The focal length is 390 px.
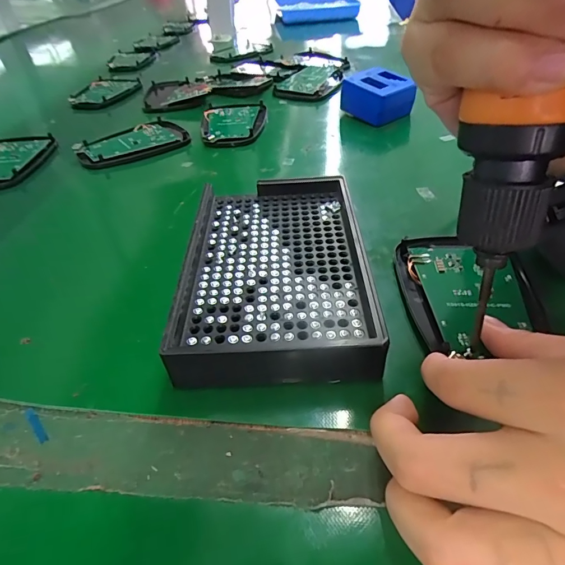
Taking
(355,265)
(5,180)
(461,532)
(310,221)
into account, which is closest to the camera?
(461,532)

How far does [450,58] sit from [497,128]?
0.077 ft

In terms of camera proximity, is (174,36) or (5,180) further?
(174,36)

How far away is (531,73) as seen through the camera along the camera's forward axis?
9.8cm

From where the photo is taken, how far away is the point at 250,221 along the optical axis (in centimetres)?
23.5

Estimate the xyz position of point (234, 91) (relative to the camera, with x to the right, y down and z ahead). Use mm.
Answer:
(-55, -220, 449)

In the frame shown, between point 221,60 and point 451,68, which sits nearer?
point 451,68

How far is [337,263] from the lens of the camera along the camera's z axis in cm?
20.1

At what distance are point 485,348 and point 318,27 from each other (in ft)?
2.637

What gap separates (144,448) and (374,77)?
14.64 inches

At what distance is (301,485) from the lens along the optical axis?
0.447ft

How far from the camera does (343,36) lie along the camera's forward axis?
0.784 m

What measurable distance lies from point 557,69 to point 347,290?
11.3 centimetres

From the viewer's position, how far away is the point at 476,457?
4.10 inches

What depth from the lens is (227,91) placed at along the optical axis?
0.451 m

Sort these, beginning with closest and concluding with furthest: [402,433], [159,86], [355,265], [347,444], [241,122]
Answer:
[402,433]
[347,444]
[355,265]
[241,122]
[159,86]

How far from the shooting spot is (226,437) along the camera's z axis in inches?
5.94

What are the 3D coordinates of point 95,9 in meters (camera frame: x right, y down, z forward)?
(-0.485, -0.707, 1.014)

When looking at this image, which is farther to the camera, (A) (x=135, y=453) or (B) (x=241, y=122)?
(B) (x=241, y=122)

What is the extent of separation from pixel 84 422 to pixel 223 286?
0.083m

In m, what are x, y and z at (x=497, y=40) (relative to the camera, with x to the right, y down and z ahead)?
(0.054, -0.060, 0.098)

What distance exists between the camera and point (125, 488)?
0.139 meters

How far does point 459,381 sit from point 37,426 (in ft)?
0.530
